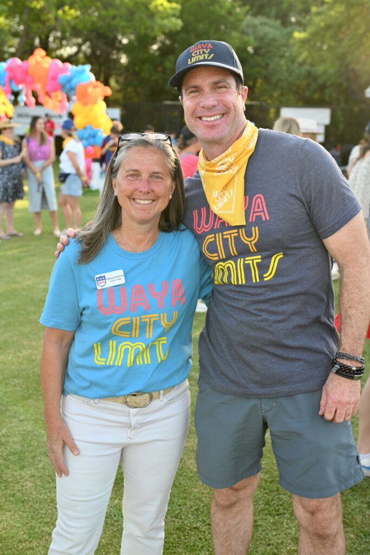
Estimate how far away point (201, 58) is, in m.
1.886
